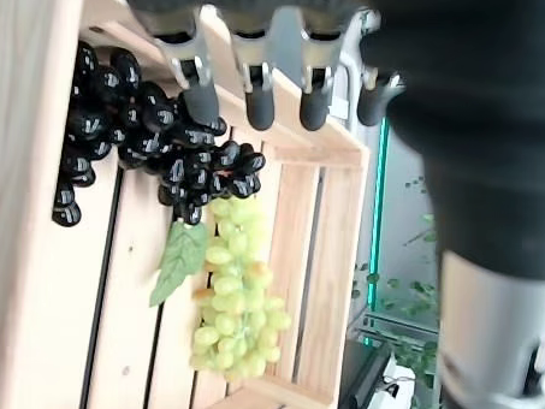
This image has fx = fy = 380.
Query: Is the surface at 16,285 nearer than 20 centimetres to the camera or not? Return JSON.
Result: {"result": true}
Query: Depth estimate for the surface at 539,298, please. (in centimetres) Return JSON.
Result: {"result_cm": 6.2}
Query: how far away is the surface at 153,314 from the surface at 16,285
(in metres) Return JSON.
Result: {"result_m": 0.159}
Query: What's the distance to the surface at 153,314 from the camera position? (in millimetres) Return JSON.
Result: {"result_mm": 297}
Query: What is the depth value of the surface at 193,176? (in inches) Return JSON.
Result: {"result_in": 10.5}
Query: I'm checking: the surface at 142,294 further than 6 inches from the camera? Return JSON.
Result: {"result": true}
